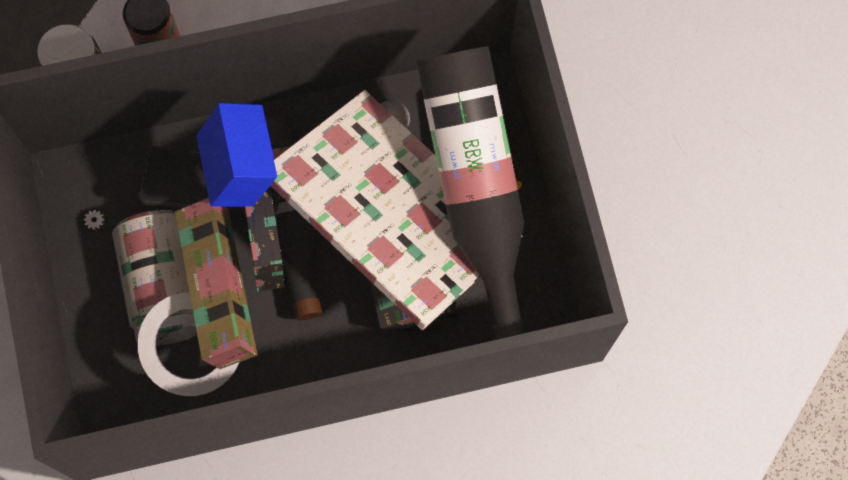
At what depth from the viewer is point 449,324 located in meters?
1.815

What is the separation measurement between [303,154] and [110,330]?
323 millimetres

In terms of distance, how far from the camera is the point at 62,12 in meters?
2.547

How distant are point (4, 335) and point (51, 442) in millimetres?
288

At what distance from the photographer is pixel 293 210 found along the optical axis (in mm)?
1787

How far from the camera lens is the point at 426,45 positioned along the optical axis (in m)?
1.824

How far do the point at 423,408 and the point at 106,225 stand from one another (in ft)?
1.384

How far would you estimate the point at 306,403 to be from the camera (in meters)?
1.617

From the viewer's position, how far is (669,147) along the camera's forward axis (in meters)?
1.874

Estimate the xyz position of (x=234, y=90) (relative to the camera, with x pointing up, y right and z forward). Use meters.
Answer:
(0.170, -0.216, 1.820)

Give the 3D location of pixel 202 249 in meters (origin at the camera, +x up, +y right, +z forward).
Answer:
(-0.010, -0.234, 1.691)

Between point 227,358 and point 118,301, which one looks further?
point 118,301

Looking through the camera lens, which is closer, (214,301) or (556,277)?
(214,301)

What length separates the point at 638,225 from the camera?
1850mm

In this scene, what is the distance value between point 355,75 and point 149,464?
19.80 inches

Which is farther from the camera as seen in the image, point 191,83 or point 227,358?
point 191,83

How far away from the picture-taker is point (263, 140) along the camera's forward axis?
1.643 metres
